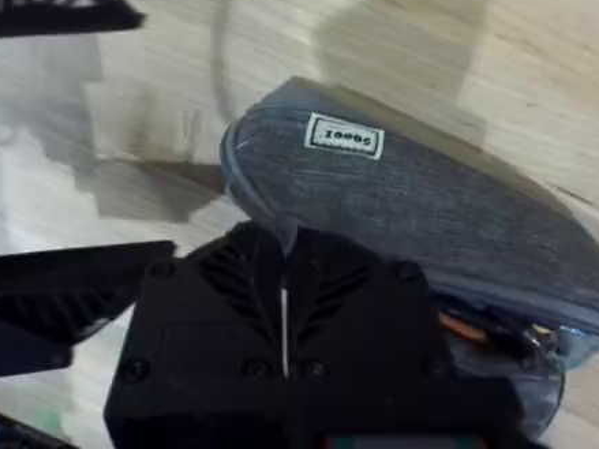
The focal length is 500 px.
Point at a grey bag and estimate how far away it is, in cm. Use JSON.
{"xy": [328, 175], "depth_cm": 23.0}
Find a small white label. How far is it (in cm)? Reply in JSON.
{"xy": [334, 134], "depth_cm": 24.2}
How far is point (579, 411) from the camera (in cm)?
33.5
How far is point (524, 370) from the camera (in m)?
0.284
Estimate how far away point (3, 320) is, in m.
0.198
